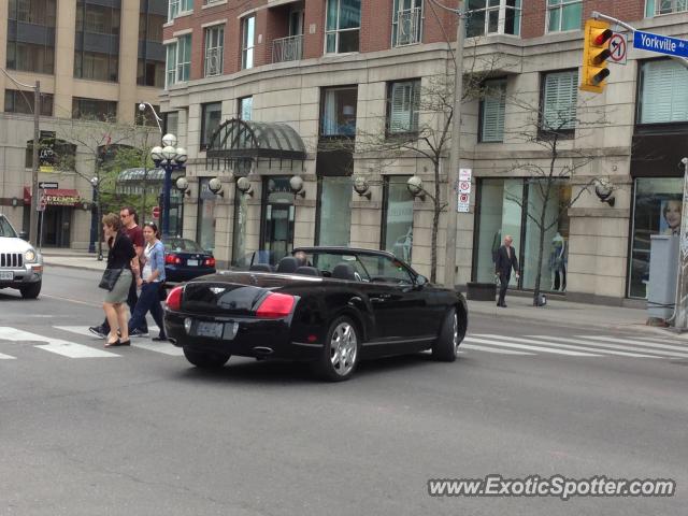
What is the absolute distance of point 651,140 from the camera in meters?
25.4

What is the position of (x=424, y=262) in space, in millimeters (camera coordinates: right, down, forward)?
(2584, 156, 31031)

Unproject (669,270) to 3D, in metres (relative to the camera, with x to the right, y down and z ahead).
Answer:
(6.92, 0.26, 20.45)

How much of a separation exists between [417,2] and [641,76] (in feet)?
28.3

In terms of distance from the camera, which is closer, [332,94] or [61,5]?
[332,94]

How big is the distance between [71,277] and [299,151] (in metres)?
9.66

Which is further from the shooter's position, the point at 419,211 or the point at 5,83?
the point at 5,83

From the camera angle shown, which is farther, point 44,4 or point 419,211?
point 44,4

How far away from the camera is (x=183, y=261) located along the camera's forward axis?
26031 mm

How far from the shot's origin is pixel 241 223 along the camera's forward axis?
39.7 metres

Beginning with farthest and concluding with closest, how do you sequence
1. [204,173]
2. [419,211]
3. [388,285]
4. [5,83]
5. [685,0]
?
1. [5,83]
2. [204,173]
3. [419,211]
4. [685,0]
5. [388,285]

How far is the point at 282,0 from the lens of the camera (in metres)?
36.7

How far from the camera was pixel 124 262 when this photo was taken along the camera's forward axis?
1280 centimetres

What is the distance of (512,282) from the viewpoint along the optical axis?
29.7 metres

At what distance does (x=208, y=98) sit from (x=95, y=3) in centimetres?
2676

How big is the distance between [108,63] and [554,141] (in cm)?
4620

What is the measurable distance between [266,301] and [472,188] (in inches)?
837

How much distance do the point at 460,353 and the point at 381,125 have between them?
1924 cm

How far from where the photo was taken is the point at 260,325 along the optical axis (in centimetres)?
991

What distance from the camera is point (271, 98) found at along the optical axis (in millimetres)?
37344

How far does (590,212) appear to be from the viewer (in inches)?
1058

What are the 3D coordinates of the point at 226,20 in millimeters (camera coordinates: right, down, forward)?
(-4965, -9997, 40562)

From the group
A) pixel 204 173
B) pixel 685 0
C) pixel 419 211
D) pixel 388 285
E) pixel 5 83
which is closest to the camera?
pixel 388 285
